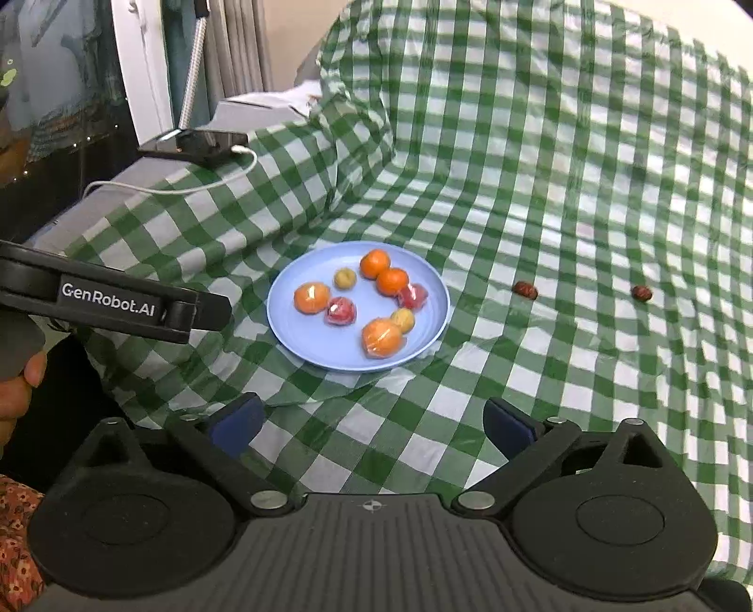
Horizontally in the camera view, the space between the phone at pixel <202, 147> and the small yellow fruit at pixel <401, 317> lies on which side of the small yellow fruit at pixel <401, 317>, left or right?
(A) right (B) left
B

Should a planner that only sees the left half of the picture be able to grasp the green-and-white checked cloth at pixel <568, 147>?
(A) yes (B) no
B

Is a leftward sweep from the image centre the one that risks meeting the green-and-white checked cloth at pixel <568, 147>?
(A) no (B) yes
A

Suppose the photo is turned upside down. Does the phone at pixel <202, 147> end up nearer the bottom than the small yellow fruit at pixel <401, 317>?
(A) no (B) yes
B

